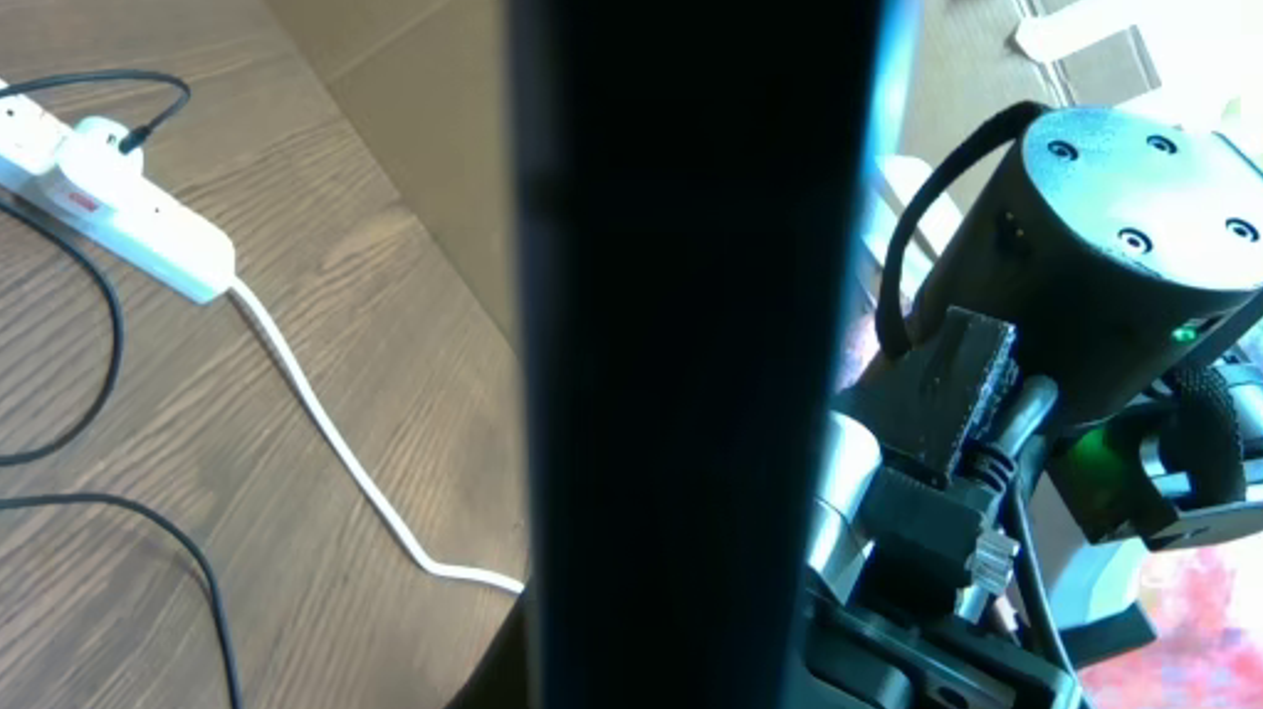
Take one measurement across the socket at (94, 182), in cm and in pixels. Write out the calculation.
Real size ≈ 6.1 cm
Endpoints: (70, 224), (115, 147)
Apparent size = √((115 - 70)² + (224 - 147)²) = 89 px
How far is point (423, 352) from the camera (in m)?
0.876
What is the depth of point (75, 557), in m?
0.441
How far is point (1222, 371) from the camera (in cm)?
23.0
